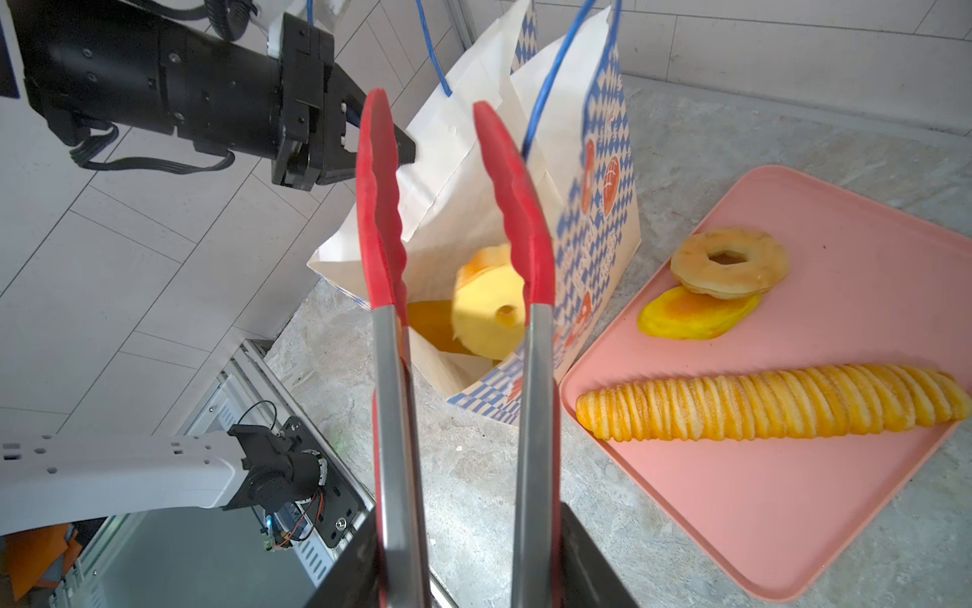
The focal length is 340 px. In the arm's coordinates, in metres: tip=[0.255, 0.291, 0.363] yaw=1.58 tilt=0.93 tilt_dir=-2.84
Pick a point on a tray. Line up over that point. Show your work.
Tray: at (841, 500)
Spot straight below the gripper: (580, 492)
Error right in the image: about 0.231 m
Error up in the image: about -0.002 m
Image right, in the arm's axes = (cos(yaw), sin(yaw)) = (cos(1.58), sin(1.58)) = (-0.009, 1.000)
Image up, in the arm's axes = (-sin(yaw), cos(yaw)) = (-1.000, -0.009)
Move = error right * image right + error up * image up = 0.231 * (-0.009, 1.000) + (-0.002) * (-1.000, -0.009) = (0.000, 0.231) m
New position = tip + move = (0.255, 0.291) + (0.000, 0.231) = (0.255, 0.522) m
Length of the move = sqrt(0.000^2 + 0.231^2) = 0.231 m
Already lined up (within 0.02 m)? 0.231 >= 0.02, so no
